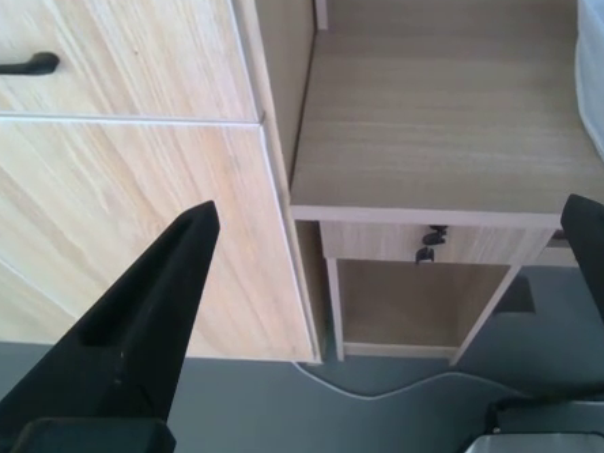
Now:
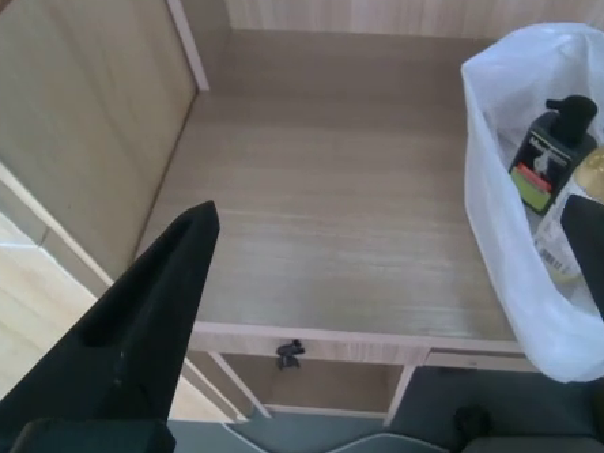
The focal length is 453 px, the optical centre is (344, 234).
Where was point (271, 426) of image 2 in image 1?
[343, 368]
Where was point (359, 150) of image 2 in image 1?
[472, 74]
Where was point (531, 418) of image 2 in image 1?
[586, 355]
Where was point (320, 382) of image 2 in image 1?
[393, 322]
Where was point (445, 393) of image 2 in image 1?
[504, 335]
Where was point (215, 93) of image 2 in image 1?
[334, 32]
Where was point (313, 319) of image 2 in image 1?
[463, 202]
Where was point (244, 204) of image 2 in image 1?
[381, 117]
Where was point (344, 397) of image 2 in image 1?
[417, 334]
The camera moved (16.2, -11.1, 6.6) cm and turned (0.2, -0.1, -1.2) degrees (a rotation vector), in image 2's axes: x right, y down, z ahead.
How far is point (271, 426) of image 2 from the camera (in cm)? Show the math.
Match in image 1: (343, 368)
Lens distortion: small
Corrected for the turn = (343, 368) rotated by (-0.2, 0.1, 1.2) degrees = (341, 370)
Disparity in x = 341 − 271 = 70 px
Pixels from centre = 341 − 344 = -3 px
Depth = (focal length × move right − pixels from centre × move ahead) / disparity = (453 × 16.2 − (-3) × 6.6) / 70 = (7338.6 − (-19.8)) / 70 = 7358.4 / 70 = 105.1 cm
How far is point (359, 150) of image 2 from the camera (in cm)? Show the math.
Match in image 1: (472, 74)
Lens distortion: small
Corrected for the turn = (472, 74) rotated by (-0.2, 0.1, 1.2) degrees = (476, 78)
Disparity in x = 476 − 359 = 117 px
Pixels from centre = 476 − 344 = 132 px
Depth = (focal length × move right − pixels from centre × move ahead) / disparity = (453 × 16.2 − 132 × 6.6) / 117 = (7338.6 − 871.2) / 117 = 6467.4 / 117 = 55.3 cm
